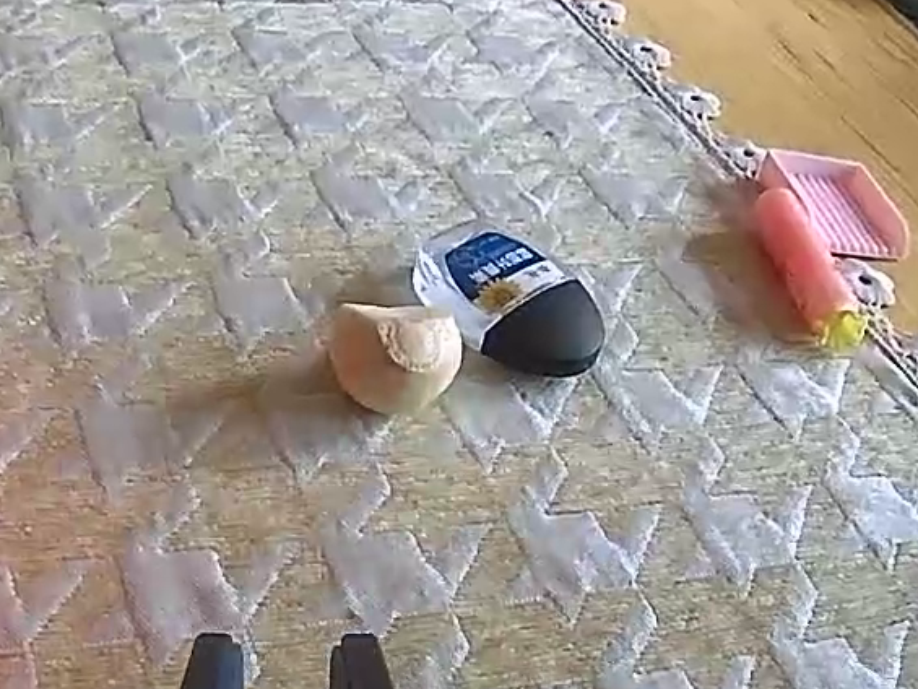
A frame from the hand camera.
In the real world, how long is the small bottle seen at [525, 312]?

Around 2.1 in, longest side.

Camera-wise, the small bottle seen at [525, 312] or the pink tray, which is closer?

The small bottle is in front.

